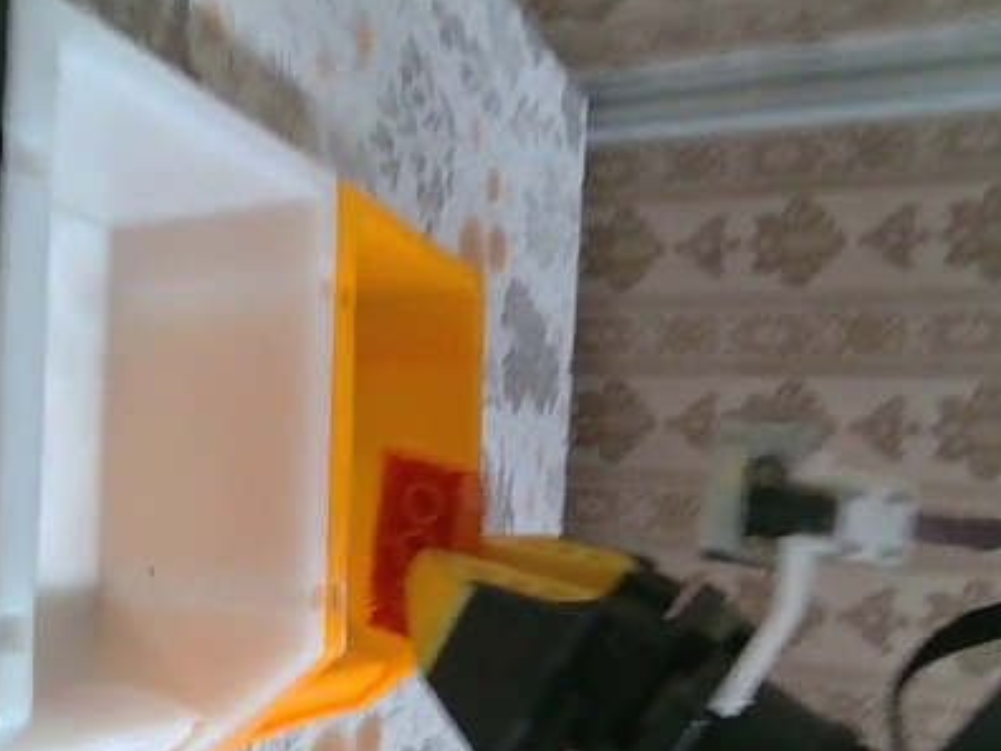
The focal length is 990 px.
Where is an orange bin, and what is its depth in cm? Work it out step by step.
Pixel: (410, 309)
Endpoints: (329, 714), (432, 243)
Size in the image = sqrt((432 - 329)^2 + (714 - 243)^2) = 482 px
Actual size: about 18.0 cm
Distance = focal length * actual size / size in the image = 990 * 18.0 / 482 = 37.0 cm
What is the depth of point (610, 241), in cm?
81.4
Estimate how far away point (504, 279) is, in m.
0.63
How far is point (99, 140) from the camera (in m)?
0.24
